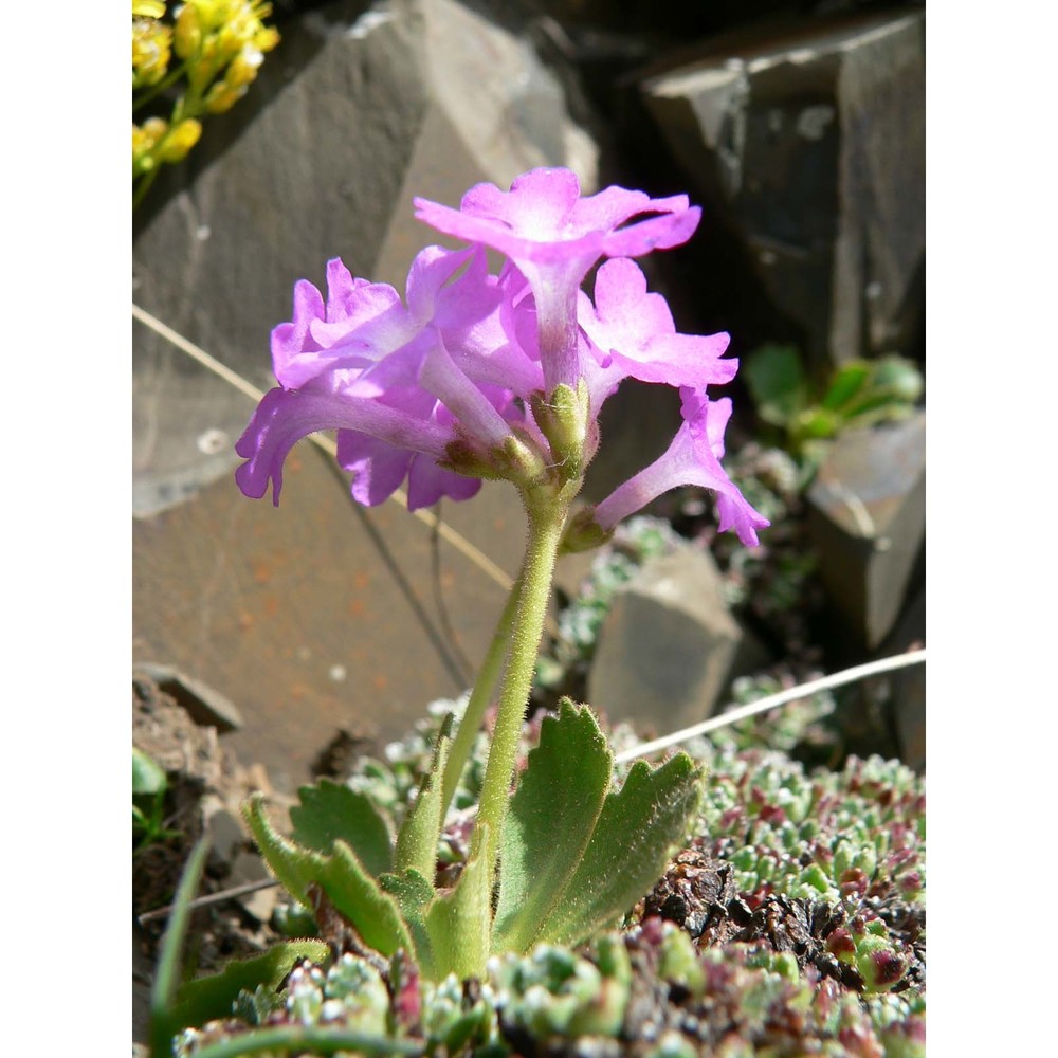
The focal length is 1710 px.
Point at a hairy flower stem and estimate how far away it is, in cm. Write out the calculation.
Location: (521, 658)
Opposite edges: (489, 871), (552, 490)
Size in pixels = sqrt((552 - 489)^2 + (871 - 490)^2) = 386 px
True size: about 3.6 cm
Distance = focal length * true size / size in pixels = 1710 * 3.6 / 386 = 15.9 cm
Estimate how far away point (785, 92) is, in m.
0.282
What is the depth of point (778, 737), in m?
0.273
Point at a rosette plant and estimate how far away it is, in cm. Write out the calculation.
Location: (528, 435)
Opposite edges: (477, 974), (515, 181)
Size in pixels = sqrt((515 - 477)^2 + (974 - 181)^2) = 794 px
True size: about 7.4 cm
Distance = focal length * true size / size in pixels = 1710 * 7.4 / 794 = 15.9 cm
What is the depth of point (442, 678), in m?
0.260
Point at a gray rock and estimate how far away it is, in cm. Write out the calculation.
Location: (320, 608)
Opposite edges: (132, 618), (504, 596)
Size in pixels = sqrt((504 - 132)^2 + (618 - 596)^2) = 373 px
True size: about 5.3 cm
Distance = focal length * true size / size in pixels = 1710 * 5.3 / 373 = 24.3 cm
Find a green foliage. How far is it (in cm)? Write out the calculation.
Location: (537, 869)
Opposite edges: (287, 888), (693, 812)
Size in pixels = sqrt((693 - 287)^2 + (888 - 812)^2) = 413 px
True size: about 3.9 cm
Distance = focal length * true size / size in pixels = 1710 * 3.9 / 413 = 16.1 cm
